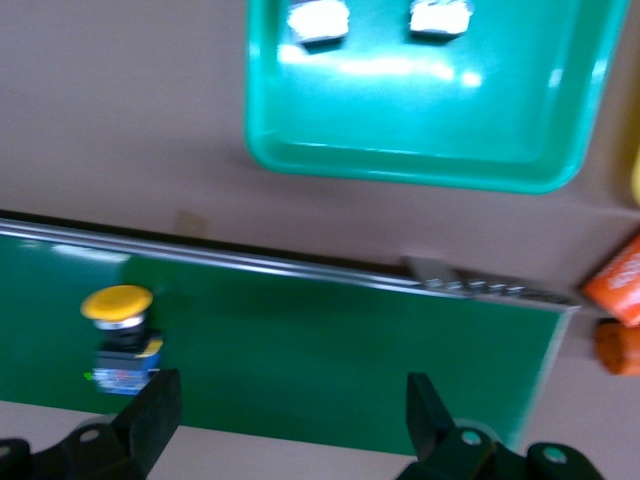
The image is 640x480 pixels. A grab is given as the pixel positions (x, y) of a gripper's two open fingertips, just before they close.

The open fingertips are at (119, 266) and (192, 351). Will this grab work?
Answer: No

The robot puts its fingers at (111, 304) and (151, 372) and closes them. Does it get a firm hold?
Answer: No

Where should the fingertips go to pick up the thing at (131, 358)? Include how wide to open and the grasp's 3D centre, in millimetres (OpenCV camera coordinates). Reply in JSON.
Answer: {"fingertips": [[92, 338], [172, 340]], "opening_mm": 61, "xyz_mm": [-143, 73, 289]}

